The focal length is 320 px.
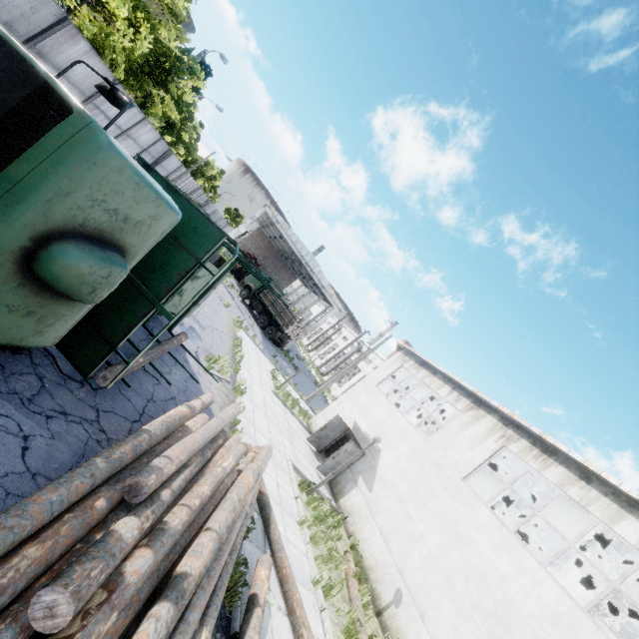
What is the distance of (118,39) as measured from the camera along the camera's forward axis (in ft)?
33.1

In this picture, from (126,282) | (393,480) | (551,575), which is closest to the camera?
(126,282)

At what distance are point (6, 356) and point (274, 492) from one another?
7466mm

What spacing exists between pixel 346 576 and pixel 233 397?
6.80m

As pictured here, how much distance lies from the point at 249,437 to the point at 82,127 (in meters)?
9.54

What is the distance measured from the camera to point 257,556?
6773 mm

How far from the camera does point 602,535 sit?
1462 cm

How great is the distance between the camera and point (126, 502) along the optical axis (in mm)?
4098

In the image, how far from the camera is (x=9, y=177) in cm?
307

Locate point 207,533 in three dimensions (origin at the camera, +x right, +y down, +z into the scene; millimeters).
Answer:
(-1519, 2896, 4320)

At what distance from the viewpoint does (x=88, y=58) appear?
24.8ft

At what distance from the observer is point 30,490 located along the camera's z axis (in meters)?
3.79

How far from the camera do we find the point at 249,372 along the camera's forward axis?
1641 centimetres

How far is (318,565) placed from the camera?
879cm

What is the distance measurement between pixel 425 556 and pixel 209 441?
346 inches

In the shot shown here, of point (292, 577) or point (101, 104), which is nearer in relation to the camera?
point (292, 577)

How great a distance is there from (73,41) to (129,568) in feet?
32.3

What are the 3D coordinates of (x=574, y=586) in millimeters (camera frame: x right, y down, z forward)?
(15619, 16353, 19562)

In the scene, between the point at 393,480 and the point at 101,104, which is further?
the point at 393,480

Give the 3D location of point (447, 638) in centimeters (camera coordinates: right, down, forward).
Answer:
(350, 871, 872)

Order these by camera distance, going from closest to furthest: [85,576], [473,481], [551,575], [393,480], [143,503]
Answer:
[85,576] < [143,503] < [551,575] < [393,480] < [473,481]

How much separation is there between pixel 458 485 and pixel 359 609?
17.7ft

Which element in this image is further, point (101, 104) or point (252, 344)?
point (252, 344)
